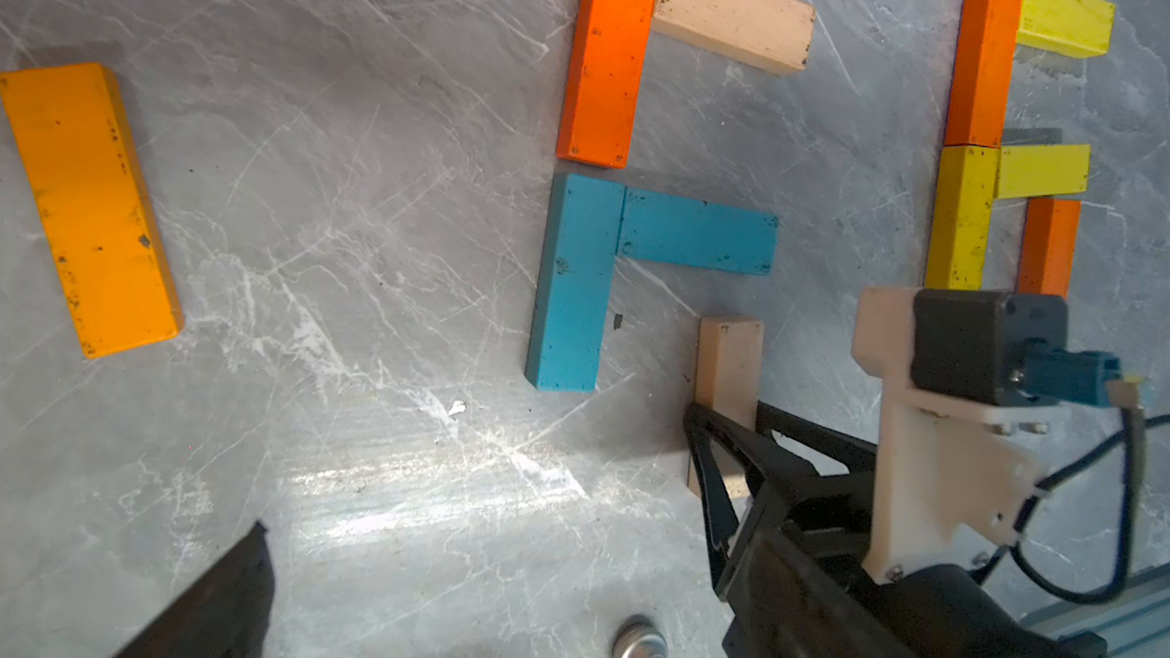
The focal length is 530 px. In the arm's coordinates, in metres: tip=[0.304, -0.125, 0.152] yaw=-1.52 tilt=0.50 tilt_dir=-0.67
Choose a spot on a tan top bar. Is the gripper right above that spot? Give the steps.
Tan top bar: at (733, 9)
Going straight down, the gripper lands at: (406, 358)
Offset right in the picture ≈ 0.148 m
Offset up in the picture ≈ 0.143 m
Picture right, in the arm's axes = (cos(yaw), sin(yaw)) = (cos(-1.52), sin(-1.52)) = (0.051, -0.999)
Picture up, in the arm's axes = (-sin(yaw), cos(yaw)) = (0.999, 0.051)
Move = offset right · picture right + offset up · picture up = 0.148 · (0.051, -0.999) + 0.143 · (0.999, 0.051) = (0.150, -0.141) m
Target = tip + move = (0.304, -0.125) + (0.150, -0.141) = (0.454, -0.266) m
Length of the move = √(0.150² + (-0.141)²) = 0.206 m
Lined up (within 0.02 m)? 0.206 ≥ 0.02, so no
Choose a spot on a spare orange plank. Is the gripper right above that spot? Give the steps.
Spare orange plank: at (90, 211)
Going straight down, the gripper lands at: (406, 358)
Offset right in the picture ≈ -0.101 m
Offset up in the picture ≈ 0.058 m
Picture right, in the arm's axes = (cos(yaw), sin(yaw)) = (cos(-1.52), sin(-1.52)) = (0.051, -0.999)
Picture up, in the arm's axes = (-sin(yaw), cos(yaw)) = (0.999, 0.051)
Move = offset right · picture right + offset up · picture up = -0.101 · (0.051, -0.999) + 0.058 · (0.999, 0.051) = (0.053, 0.104) m
Target = tip + move = (0.304, -0.125) + (0.053, 0.104) = (0.357, -0.021) m
Length of the move = √(0.053² + 0.104²) = 0.117 m
Lined up (within 0.02 m)? 0.117 ≥ 0.02, so no
